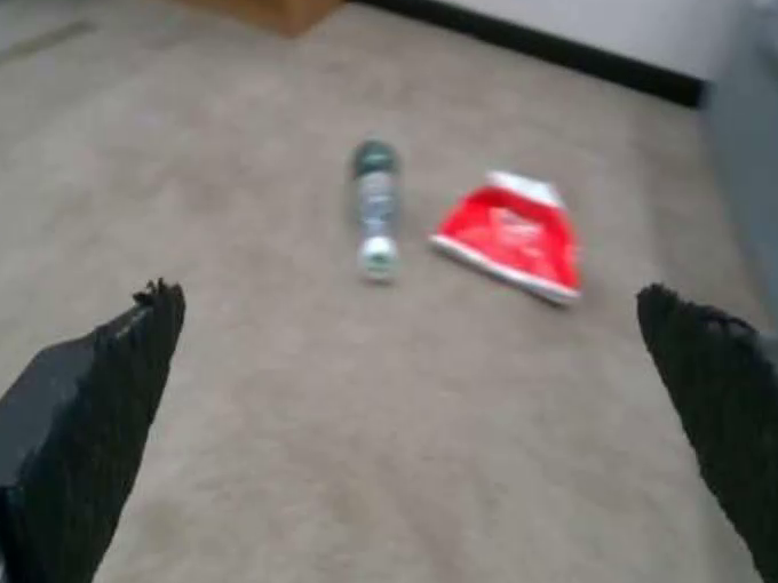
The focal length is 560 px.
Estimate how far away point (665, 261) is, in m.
0.712
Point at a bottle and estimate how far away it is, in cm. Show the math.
Position in the image: (375, 207)
Edges: (374, 140), (374, 280)
Apparent span = 280 - 140 = 140 px
Real span: about 14.3 cm
Distance from the camera = focal length * real span / apparent span = 560 * 14.3 / 140 = 57.2 cm
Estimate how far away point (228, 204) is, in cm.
64.1
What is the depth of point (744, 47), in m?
0.928
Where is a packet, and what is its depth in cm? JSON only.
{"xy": [509, 238], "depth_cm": 61.8}
